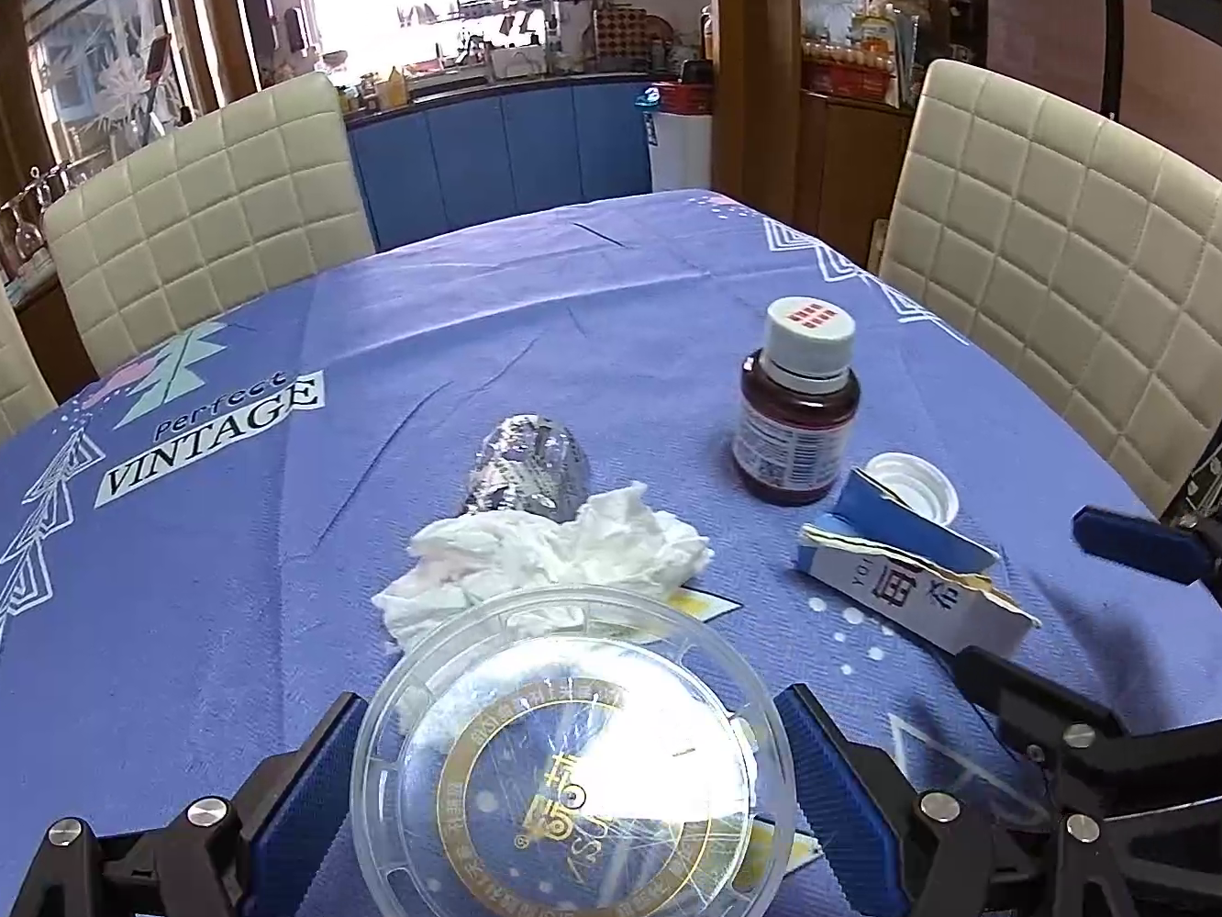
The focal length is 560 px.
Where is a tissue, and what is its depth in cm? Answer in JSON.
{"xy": [546, 561], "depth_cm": 15.7}
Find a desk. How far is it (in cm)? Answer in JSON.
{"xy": [225, 577], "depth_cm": 20.9}
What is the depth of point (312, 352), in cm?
32.6
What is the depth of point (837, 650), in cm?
16.6
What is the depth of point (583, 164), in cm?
257.3
